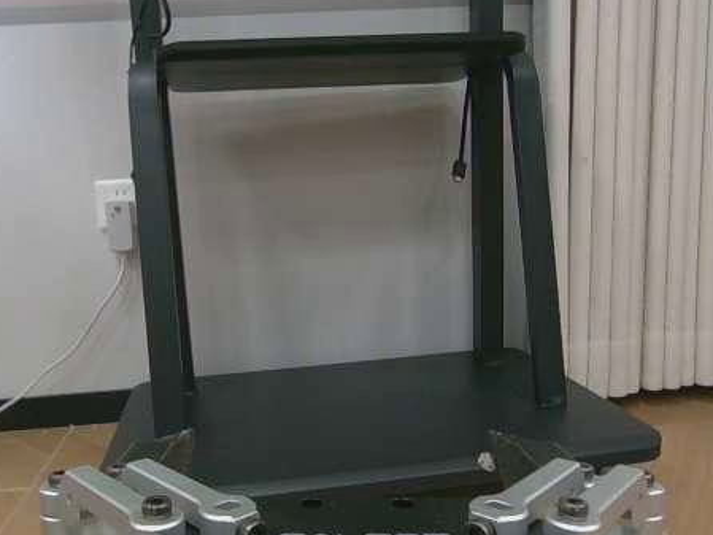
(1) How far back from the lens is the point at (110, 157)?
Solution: I'd estimate 103.9 cm.
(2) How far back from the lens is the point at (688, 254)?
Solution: I'd estimate 107.1 cm.
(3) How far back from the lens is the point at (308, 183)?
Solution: I'd estimate 110.0 cm.
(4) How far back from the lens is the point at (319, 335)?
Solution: I'd estimate 114.2 cm.
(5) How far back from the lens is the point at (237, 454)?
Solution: I'd estimate 76.5 cm.
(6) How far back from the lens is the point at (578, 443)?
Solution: I'd estimate 76.1 cm.
